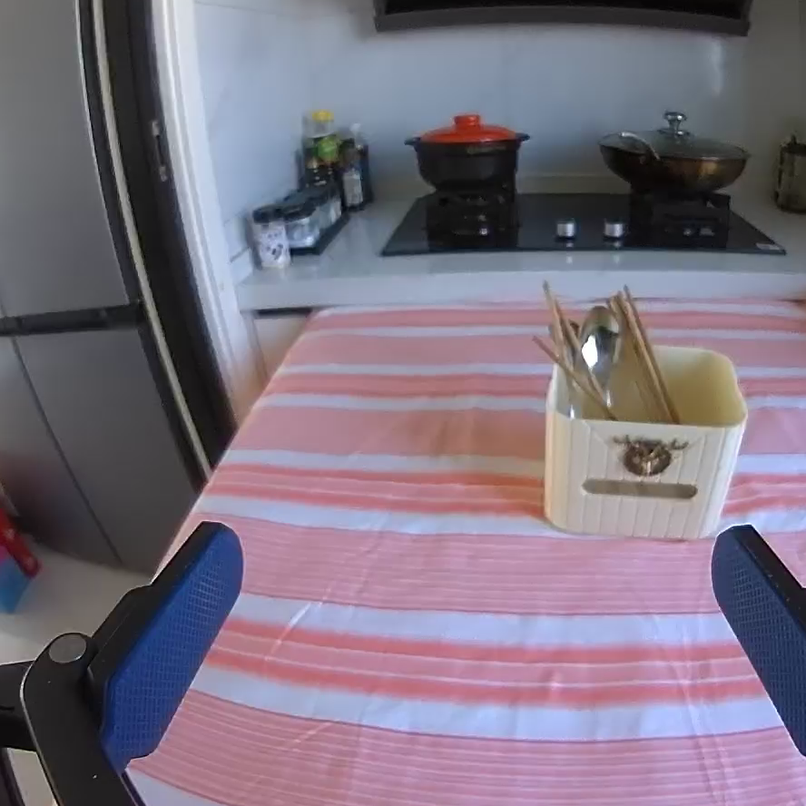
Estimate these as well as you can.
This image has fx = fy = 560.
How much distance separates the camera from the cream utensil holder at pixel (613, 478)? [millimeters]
It's roughly 439 mm from the lens.

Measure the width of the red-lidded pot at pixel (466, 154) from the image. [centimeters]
It measures about 20.1 cm.

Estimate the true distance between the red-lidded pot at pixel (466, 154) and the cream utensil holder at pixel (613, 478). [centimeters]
That's roughly 77.5 cm.

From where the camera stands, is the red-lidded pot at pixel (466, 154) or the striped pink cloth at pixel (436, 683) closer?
The striped pink cloth is in front.

